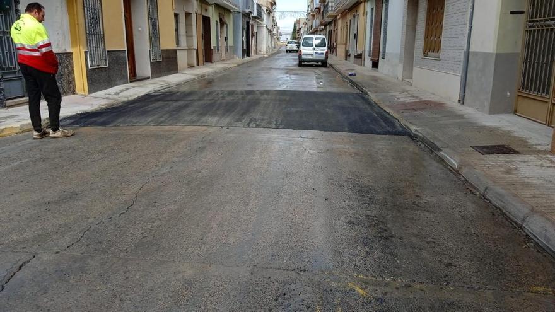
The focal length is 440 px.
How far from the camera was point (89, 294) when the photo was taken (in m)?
2.81

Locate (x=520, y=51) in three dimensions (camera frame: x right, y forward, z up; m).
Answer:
(4.87, 8.76, 2.10)

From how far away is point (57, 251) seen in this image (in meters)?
3.35

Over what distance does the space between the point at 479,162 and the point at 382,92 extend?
26.4 feet

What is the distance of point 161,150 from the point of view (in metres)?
6.38

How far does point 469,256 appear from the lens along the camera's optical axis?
3.46m

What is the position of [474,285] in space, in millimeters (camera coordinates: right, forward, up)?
(1364, 3025, -899)

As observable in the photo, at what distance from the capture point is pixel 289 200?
452 cm

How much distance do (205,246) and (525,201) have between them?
319 cm

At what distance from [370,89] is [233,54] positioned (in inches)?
998

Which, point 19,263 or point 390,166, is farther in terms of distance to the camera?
point 390,166

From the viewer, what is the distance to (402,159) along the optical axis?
245 inches

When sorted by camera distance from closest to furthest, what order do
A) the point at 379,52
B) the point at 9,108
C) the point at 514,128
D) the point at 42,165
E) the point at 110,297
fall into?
the point at 110,297
the point at 42,165
the point at 514,128
the point at 9,108
the point at 379,52

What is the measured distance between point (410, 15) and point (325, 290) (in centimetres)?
1561

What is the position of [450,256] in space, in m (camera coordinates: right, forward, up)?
(1.36, 3.44, -0.79)

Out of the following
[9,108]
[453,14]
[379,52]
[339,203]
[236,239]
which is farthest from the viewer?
[379,52]

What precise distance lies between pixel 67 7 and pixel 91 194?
918 centimetres

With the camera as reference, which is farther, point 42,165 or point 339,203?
point 42,165

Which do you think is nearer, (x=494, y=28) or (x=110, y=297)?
(x=110, y=297)

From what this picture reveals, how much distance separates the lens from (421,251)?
352 centimetres

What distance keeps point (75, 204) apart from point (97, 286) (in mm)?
1677

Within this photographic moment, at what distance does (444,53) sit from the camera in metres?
12.0

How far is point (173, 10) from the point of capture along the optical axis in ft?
64.3
